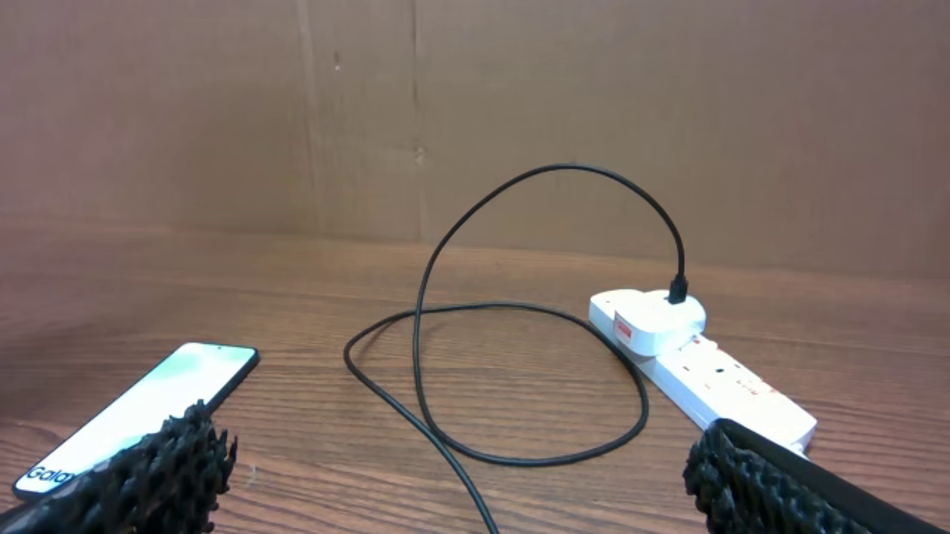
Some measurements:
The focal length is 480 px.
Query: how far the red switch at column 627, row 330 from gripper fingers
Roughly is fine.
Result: 320 mm
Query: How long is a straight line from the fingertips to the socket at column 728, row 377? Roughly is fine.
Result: 329 mm
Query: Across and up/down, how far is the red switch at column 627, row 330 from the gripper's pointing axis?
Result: right 124 mm and down 138 mm
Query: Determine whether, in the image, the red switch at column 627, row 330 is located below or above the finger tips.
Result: above
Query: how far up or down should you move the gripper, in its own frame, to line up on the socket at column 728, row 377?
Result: down 154 mm
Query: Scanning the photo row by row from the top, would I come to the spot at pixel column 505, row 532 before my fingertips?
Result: no
